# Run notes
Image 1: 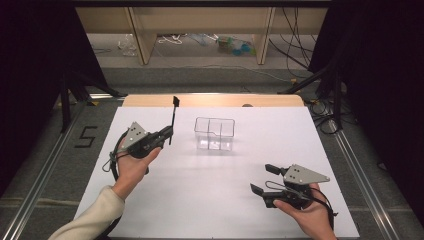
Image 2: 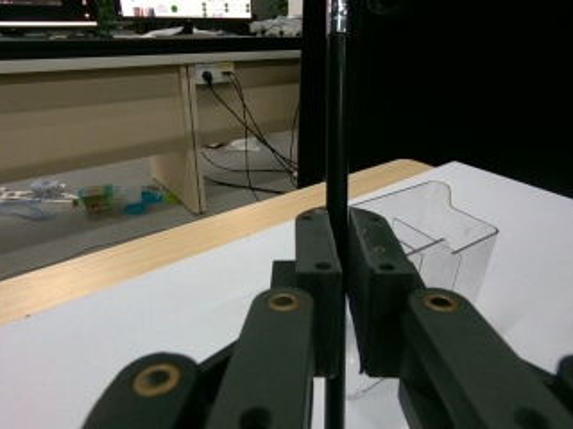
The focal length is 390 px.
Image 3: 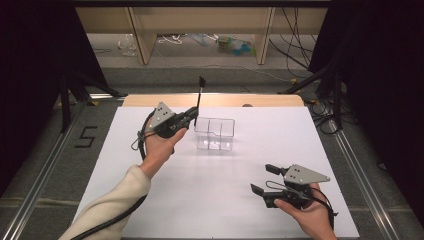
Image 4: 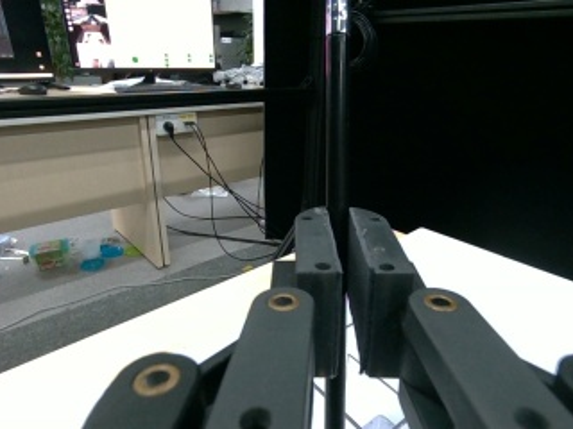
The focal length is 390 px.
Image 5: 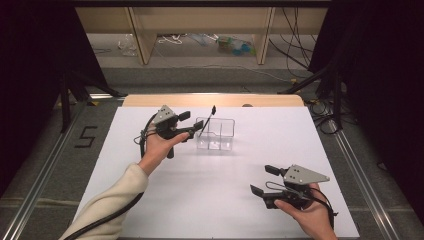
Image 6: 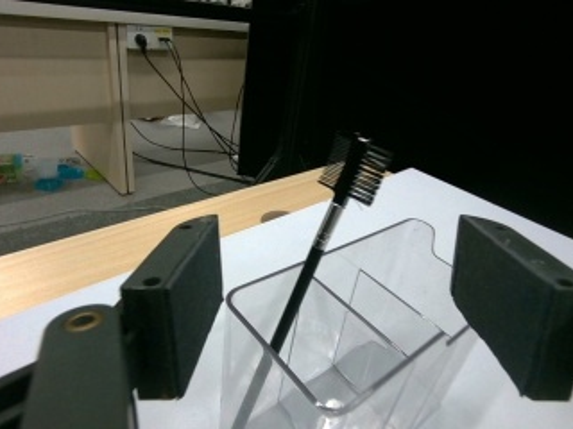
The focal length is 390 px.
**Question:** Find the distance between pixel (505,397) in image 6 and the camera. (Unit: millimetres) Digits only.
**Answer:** 244

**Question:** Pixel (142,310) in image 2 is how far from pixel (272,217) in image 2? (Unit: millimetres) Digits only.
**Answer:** 222

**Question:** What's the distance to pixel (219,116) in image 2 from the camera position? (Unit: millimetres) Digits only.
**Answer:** 1720

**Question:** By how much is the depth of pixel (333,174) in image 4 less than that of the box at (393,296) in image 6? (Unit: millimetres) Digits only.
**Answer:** 80

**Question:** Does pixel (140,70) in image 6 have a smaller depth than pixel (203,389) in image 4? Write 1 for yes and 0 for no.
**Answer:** 0

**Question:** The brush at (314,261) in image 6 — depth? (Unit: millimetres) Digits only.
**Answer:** 166

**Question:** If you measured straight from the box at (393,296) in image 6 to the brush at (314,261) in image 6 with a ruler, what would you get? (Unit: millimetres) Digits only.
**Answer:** 55

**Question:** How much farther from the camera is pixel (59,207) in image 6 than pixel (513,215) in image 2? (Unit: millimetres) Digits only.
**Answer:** 1090

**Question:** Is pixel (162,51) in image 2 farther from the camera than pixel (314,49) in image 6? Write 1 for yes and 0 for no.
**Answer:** 0

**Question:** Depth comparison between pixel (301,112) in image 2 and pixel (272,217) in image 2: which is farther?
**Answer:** pixel (301,112) in image 2

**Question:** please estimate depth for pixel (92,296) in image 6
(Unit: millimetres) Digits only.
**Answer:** 274

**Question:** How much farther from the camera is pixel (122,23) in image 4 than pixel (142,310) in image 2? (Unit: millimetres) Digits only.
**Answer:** 1352

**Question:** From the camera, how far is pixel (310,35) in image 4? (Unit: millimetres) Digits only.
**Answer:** 1378

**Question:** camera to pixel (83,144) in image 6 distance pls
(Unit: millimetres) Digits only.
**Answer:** 1890

